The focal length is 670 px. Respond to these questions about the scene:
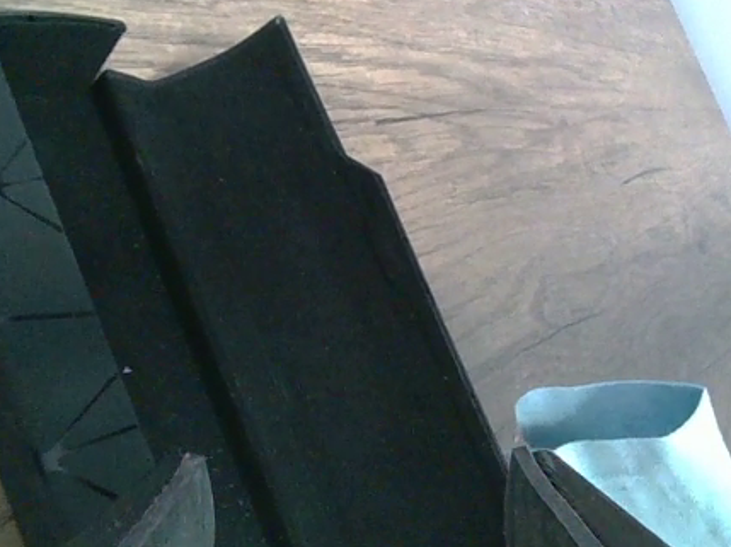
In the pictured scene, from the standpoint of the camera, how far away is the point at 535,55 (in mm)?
360

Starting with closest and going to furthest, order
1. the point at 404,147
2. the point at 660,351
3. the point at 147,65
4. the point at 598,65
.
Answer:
the point at 147,65, the point at 404,147, the point at 660,351, the point at 598,65

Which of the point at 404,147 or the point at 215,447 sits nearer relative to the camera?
the point at 215,447

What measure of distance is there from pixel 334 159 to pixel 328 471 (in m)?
0.08

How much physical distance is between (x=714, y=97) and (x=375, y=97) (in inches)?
16.42

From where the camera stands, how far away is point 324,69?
9.58 inches

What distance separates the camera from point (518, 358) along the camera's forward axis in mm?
266

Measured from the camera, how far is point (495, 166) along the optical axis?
0.30m

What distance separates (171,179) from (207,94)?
0.03 metres

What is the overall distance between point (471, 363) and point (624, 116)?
0.24m

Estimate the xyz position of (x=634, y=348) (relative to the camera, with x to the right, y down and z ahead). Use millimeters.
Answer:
(132, 37, 331)

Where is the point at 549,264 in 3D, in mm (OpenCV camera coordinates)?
(83, -4, 302)

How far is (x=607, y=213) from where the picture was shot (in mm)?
356

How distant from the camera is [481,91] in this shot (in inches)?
12.22

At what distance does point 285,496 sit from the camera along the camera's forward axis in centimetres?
16.9

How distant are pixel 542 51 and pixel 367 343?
257mm

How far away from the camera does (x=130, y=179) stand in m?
0.17

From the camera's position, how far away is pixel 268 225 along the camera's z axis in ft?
0.58

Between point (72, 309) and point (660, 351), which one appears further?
point (660, 351)

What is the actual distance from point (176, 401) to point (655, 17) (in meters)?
0.50

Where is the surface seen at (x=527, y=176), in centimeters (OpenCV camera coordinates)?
(7.6, -4.6, 31.3)

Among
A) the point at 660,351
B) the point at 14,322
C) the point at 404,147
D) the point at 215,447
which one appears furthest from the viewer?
the point at 660,351
